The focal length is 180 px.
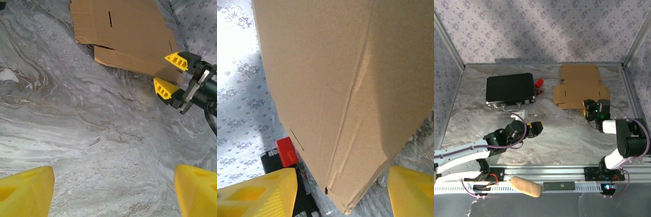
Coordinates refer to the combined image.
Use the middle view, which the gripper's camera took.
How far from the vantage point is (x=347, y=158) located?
0.477ft

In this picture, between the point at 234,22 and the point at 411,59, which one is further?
the point at 234,22

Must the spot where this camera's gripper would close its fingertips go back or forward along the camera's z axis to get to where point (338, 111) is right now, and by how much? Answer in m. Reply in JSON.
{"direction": "forward", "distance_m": 0.048}

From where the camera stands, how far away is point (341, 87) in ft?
0.42

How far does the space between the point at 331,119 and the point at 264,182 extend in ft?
0.28

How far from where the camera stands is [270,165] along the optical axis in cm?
42.0

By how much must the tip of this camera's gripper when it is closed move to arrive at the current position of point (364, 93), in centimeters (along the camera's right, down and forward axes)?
(1.5, -4.5, 1.7)

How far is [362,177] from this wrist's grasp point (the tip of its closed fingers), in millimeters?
52

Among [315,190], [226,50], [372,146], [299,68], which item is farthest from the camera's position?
[226,50]

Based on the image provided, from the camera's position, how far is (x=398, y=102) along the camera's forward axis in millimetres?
90

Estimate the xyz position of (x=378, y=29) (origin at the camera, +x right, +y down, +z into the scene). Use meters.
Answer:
(0.027, -0.041, 0.089)

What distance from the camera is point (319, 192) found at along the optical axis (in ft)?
1.00

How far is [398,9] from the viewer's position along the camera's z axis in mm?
77

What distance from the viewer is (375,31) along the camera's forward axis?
0.09m

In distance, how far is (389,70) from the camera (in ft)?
0.29

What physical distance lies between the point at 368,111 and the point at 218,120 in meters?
0.53

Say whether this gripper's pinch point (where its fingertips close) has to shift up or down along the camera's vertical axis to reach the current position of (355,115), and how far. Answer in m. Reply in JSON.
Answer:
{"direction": "up", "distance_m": 0.031}

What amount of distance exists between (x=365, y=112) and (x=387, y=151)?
0.03 metres

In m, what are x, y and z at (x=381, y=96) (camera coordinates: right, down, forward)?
(0.032, -0.007, 0.098)

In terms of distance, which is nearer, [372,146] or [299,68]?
[372,146]

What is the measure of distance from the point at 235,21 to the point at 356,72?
0.38 metres

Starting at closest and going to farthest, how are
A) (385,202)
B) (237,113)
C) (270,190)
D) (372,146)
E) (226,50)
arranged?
(270,190)
(372,146)
(385,202)
(226,50)
(237,113)

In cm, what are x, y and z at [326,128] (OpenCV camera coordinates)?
(0.1, 1.8, 16.5)

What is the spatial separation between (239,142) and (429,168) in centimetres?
63.5

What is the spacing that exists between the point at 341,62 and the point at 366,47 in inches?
1.04

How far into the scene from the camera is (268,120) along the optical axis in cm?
61.3

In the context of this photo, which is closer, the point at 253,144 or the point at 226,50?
the point at 226,50
